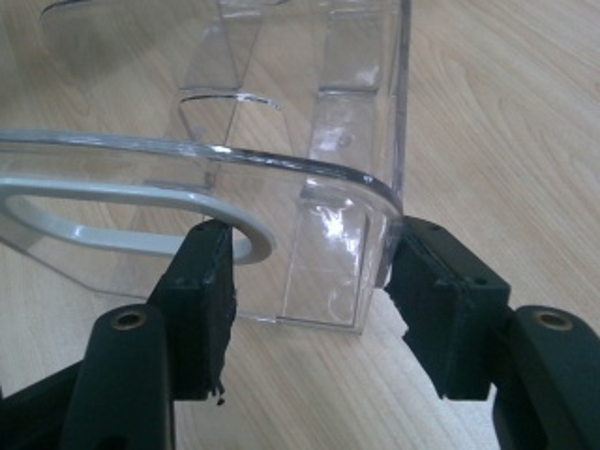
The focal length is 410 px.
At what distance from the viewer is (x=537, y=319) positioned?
2.71 inches

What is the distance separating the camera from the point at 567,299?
7.87 inches

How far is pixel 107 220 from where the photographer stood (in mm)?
249

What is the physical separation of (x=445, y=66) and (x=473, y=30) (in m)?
0.039

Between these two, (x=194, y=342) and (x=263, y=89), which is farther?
(x=263, y=89)

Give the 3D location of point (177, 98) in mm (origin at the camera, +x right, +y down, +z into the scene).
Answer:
(-89, -92, 291)

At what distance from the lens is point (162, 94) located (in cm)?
29.4

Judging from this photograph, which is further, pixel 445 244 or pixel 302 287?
pixel 302 287

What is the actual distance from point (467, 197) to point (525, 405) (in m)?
0.179

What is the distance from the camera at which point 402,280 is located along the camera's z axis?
0.093 metres

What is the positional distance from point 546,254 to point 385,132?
0.381 ft

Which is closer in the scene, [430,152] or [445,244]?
[445,244]

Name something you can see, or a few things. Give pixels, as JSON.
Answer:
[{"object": "end wall", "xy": [115, 173]}]

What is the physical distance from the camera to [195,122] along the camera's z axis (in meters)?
0.278

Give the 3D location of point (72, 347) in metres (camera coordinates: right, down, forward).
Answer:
(-0.124, 0.067, 0.214)

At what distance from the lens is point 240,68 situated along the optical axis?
29.8 centimetres

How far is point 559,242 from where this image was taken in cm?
21.2

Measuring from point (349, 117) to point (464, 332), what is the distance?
219mm
